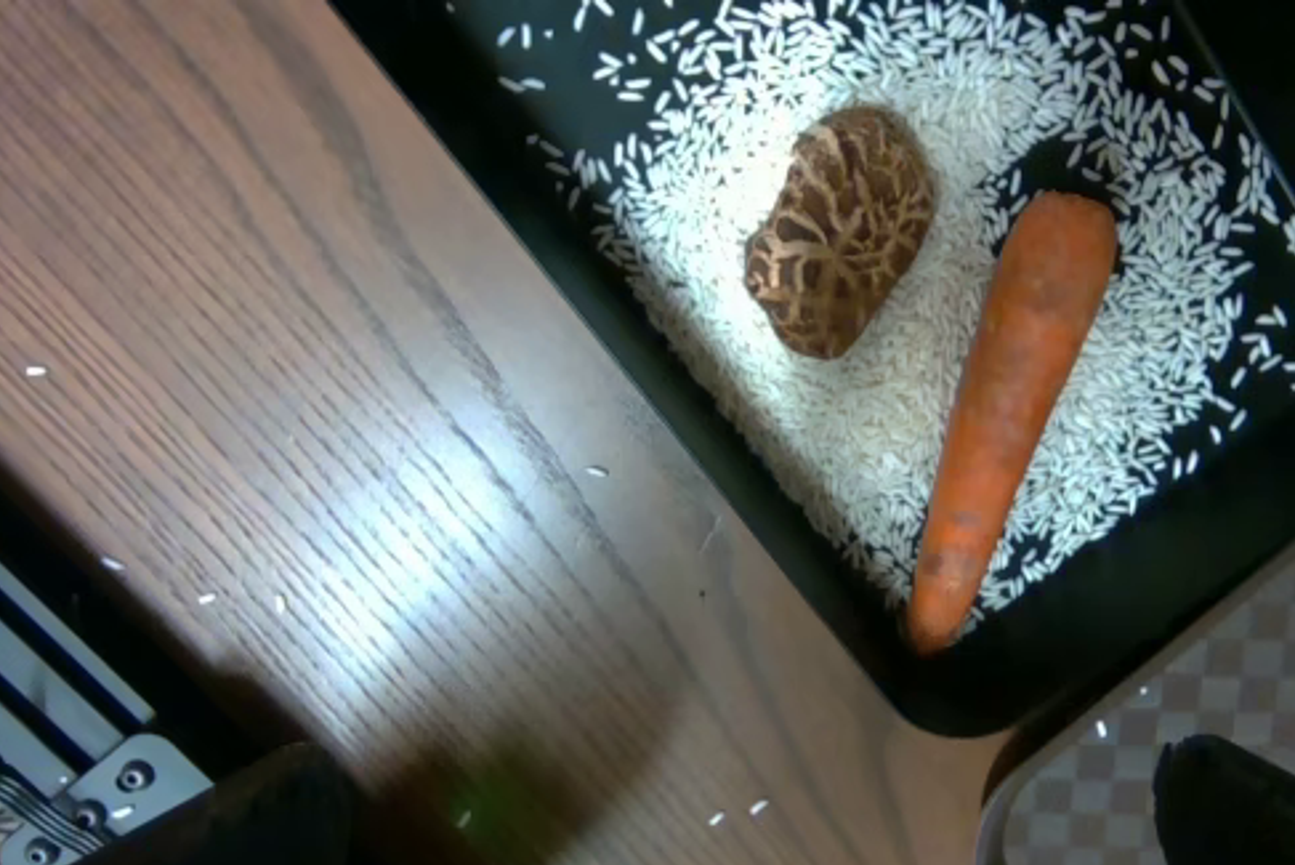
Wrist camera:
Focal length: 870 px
Q: Does the carrot have a width larger than 1 centimetre?
a: Yes b: No
A: a: Yes
